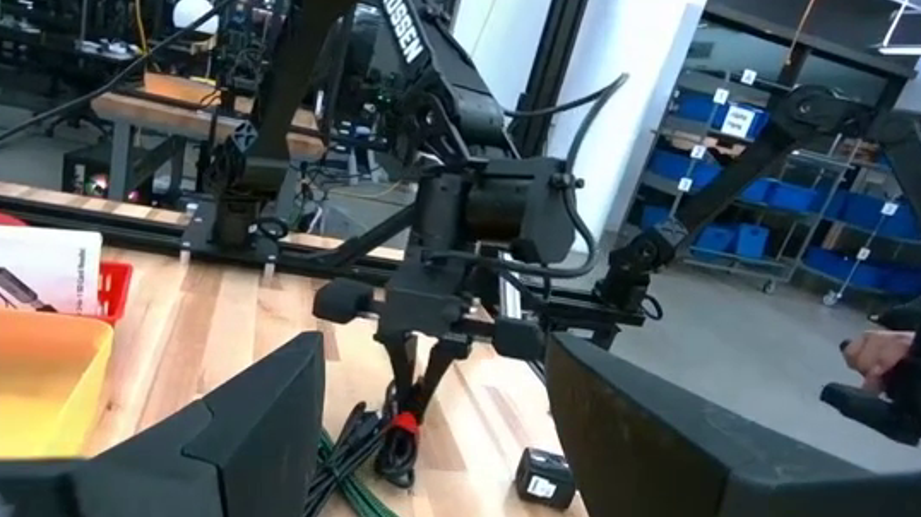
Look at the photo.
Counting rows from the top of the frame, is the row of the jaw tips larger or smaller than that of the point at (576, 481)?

smaller

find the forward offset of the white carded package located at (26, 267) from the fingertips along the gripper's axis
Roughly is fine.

0.30m

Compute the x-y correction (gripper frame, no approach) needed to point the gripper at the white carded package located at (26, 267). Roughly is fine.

0.29m left, 0.09m down

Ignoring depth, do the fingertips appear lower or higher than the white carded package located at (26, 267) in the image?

lower

